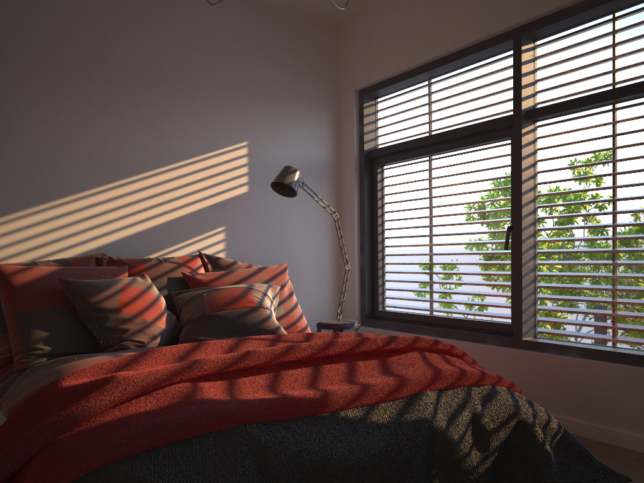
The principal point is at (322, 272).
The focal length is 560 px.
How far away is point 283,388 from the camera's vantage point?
6.49 feet

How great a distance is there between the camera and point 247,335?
2979 millimetres

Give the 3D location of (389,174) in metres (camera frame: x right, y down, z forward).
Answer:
(0.54, -0.78, 4.48)

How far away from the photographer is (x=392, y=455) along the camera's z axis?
6.24ft

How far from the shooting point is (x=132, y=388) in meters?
1.73

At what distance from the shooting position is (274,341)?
243cm

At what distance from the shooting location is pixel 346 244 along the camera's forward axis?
4678 mm

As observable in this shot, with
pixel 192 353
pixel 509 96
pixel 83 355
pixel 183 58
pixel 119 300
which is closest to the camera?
pixel 192 353

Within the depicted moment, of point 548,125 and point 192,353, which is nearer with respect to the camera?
point 192,353

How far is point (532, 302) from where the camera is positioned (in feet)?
11.2

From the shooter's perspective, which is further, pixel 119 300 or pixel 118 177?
pixel 118 177

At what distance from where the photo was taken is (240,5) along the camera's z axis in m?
4.15

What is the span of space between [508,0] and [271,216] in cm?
217

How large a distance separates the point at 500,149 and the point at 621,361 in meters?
1.50

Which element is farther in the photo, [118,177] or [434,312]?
[434,312]

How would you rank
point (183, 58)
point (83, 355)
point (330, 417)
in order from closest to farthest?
point (330, 417) < point (83, 355) < point (183, 58)

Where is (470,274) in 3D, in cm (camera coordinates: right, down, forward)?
(102, 2, 384)

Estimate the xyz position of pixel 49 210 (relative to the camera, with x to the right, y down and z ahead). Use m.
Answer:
(-1.67, -0.38, 3.43)

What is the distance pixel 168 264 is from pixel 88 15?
1662 mm

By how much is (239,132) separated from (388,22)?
1398 mm

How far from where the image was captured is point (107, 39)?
3.61 meters

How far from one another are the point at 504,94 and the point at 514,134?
37 cm

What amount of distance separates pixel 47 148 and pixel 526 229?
2963mm
